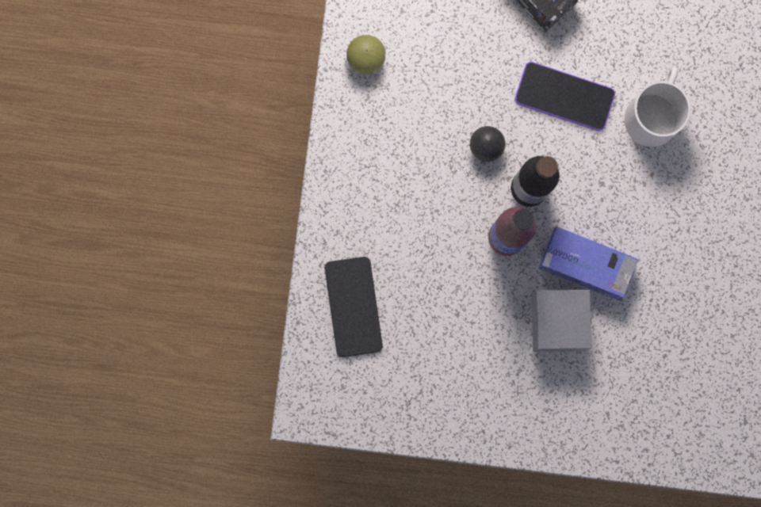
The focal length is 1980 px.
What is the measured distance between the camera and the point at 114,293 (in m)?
3.758

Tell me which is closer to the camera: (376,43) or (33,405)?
(376,43)

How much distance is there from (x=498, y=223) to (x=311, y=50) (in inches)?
38.24

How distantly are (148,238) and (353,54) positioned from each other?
84.5cm

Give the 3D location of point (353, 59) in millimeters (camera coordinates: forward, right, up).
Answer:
(3086, -41, 303)

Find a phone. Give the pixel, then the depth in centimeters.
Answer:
(353, 306), 308.5 centimeters

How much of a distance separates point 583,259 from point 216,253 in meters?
0.946

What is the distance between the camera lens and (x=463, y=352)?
3.092 metres

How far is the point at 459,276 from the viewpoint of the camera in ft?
10.187

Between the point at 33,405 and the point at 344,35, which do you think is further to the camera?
the point at 33,405

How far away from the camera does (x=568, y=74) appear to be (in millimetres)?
3139

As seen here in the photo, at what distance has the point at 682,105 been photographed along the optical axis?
3082mm

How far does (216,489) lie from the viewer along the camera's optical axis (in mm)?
3726

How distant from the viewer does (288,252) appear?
3.780m

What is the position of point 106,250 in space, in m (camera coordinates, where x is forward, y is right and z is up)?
(3.766, -0.522, 0.005)

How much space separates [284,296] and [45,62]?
646mm

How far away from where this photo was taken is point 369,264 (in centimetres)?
309.3

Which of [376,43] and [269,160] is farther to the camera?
[269,160]
